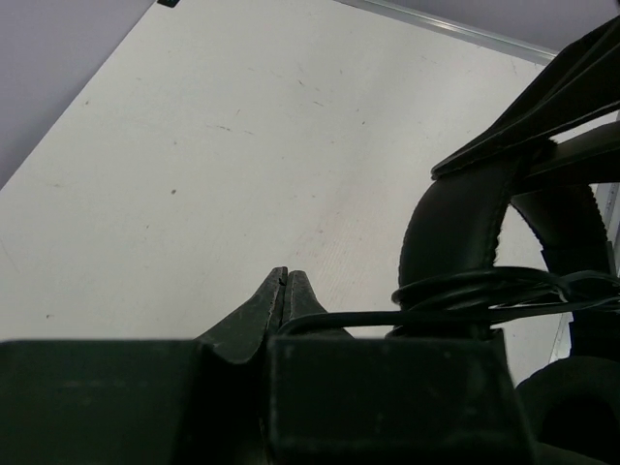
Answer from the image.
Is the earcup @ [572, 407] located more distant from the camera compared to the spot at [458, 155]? yes
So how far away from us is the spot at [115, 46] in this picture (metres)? 0.581 metres
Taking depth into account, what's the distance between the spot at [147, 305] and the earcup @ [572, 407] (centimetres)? 41.0 centimetres
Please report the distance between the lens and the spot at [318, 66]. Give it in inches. 21.6 inches
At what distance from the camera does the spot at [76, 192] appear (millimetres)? 500 millimetres
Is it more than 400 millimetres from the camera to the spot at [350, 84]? yes
